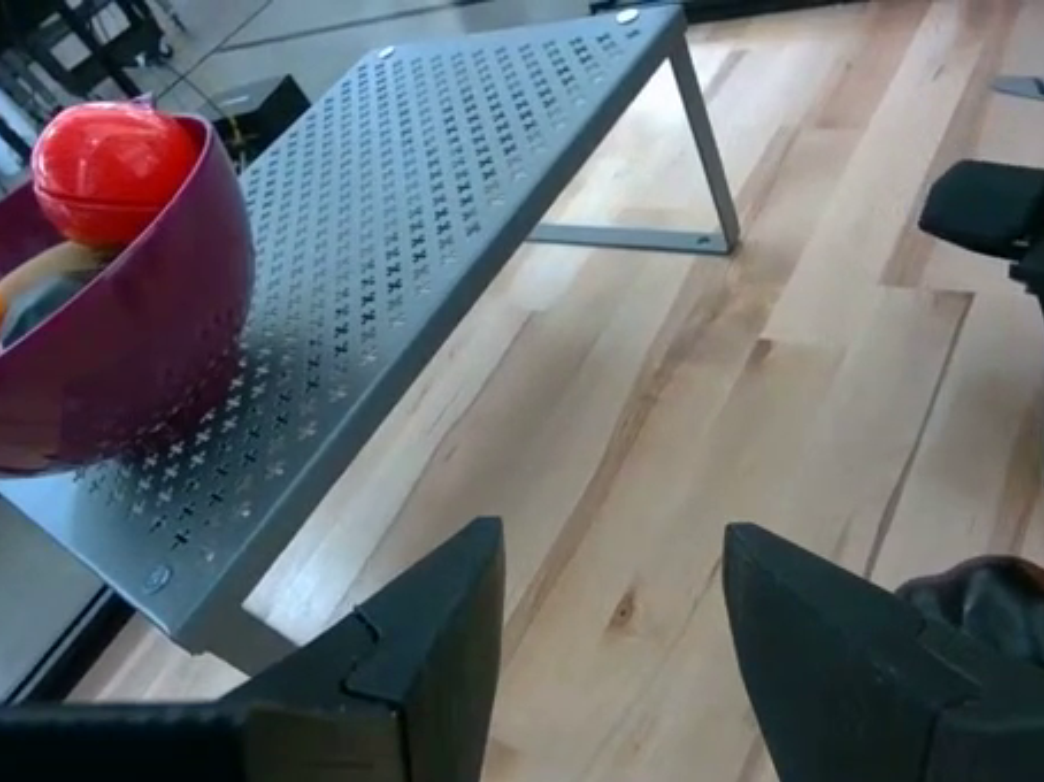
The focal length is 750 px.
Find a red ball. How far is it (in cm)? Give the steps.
Location: (113, 159)
Opposite edges: (51, 221), (158, 114)
Size in the image = √((158 - 51)² + (221 - 114)²) = 151 px
Real size ≈ 5.1 cm
Depth = focal length · real size / size in the image = 750 · 5.1 / 151 = 25.3 cm
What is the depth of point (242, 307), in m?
0.244
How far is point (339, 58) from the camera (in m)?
3.450
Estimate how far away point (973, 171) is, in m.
0.252
